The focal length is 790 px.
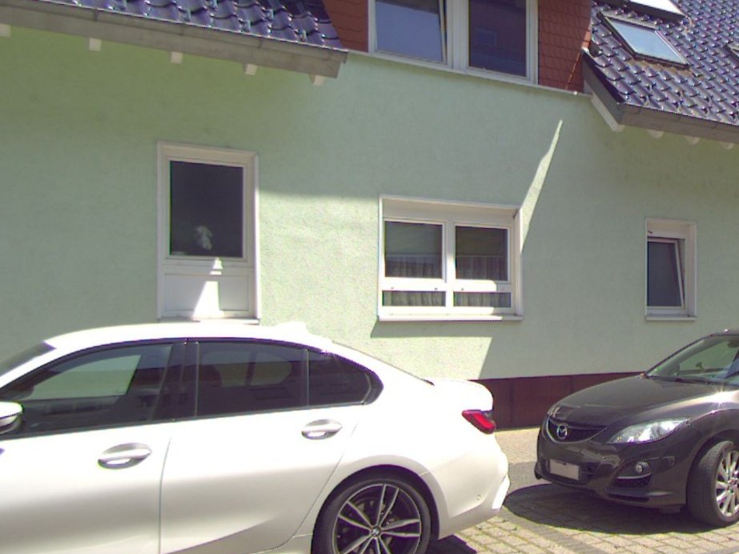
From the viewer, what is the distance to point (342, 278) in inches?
370

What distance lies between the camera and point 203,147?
9043 millimetres

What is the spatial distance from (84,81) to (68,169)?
0.87m

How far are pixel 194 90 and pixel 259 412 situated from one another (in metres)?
5.49

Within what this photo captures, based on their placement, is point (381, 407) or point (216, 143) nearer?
point (381, 407)

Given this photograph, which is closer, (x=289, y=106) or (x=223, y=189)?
(x=289, y=106)

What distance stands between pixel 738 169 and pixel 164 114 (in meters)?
8.48

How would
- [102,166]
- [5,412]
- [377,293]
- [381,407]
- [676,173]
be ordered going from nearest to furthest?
1. [5,412]
2. [381,407]
3. [102,166]
4. [377,293]
5. [676,173]

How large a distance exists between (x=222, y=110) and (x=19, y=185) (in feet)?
6.73

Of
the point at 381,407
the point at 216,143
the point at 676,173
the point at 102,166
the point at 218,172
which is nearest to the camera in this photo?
the point at 381,407

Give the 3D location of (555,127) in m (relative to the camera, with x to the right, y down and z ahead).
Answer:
(2.53, -1.96, 10.56)

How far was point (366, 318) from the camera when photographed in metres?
9.50

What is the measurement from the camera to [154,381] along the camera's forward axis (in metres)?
4.21

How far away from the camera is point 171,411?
4123 mm

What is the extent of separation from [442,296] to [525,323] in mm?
1211

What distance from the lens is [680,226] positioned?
37.7 ft

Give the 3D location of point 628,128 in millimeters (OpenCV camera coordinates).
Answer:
(3738, -2085, 11066)

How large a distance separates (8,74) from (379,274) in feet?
13.6

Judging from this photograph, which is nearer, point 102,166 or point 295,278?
point 102,166

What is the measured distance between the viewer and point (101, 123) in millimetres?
8547

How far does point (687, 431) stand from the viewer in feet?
17.7

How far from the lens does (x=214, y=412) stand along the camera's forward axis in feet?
13.7

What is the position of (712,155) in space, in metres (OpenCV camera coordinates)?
(5.32, -1.83, 11.61)
